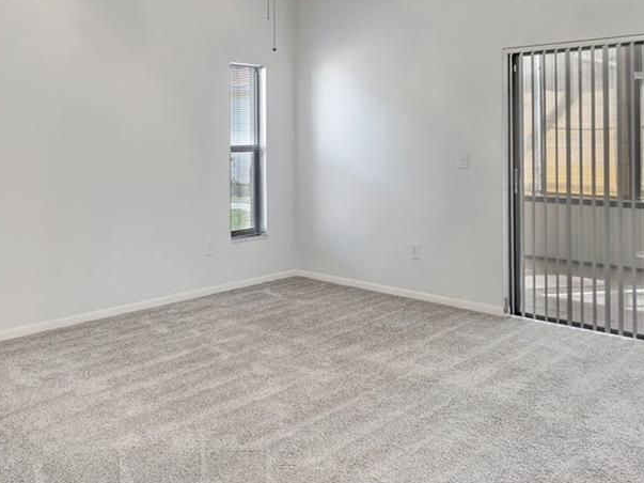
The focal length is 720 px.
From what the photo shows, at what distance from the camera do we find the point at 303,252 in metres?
6.72

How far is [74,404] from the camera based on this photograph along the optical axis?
3547 mm

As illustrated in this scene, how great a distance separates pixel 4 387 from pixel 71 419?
61 centimetres

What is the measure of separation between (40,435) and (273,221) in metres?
3.53

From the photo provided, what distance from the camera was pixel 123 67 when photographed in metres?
5.03

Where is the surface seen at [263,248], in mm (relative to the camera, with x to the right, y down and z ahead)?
(-551, 34, 6388)

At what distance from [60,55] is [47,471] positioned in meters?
2.85

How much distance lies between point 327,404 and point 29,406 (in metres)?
1.45

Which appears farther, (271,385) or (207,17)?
(207,17)

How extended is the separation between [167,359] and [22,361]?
2.74ft

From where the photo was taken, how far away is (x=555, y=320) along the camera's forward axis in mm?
5335

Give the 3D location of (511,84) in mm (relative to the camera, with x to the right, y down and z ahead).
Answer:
(1326, -1152, 5287)

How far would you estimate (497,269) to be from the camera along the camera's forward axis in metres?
5.48

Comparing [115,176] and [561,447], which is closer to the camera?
[561,447]

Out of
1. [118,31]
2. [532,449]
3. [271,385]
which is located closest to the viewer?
[532,449]

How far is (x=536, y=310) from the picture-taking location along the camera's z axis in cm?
542

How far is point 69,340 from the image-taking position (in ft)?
15.0

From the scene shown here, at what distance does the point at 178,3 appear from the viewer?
5.36 metres

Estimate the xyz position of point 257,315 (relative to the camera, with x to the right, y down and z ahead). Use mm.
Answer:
(-494, 507, 5303)

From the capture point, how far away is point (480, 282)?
18.3 ft

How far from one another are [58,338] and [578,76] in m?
3.86

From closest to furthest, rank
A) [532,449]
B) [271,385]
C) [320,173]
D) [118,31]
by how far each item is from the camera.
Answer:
[532,449] → [271,385] → [118,31] → [320,173]

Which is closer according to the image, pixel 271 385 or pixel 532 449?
pixel 532 449
